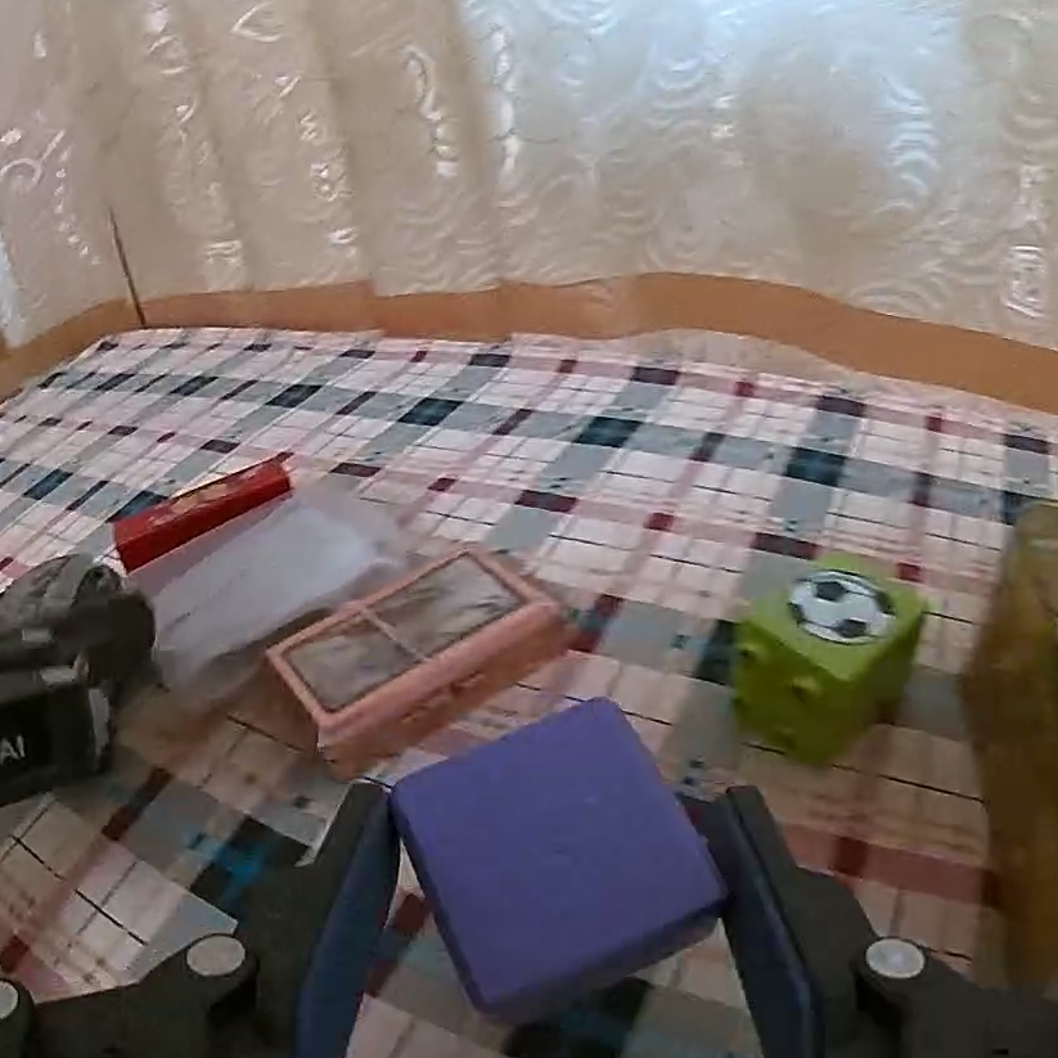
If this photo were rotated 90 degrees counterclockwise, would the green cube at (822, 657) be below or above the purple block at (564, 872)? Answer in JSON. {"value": "above"}
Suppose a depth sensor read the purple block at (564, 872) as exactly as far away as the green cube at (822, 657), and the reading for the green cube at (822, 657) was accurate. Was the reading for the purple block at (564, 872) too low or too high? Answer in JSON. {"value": "too high"}
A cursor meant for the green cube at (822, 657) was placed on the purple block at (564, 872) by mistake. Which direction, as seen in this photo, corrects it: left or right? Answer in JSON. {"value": "right"}
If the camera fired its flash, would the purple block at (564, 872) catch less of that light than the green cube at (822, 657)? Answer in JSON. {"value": "no"}
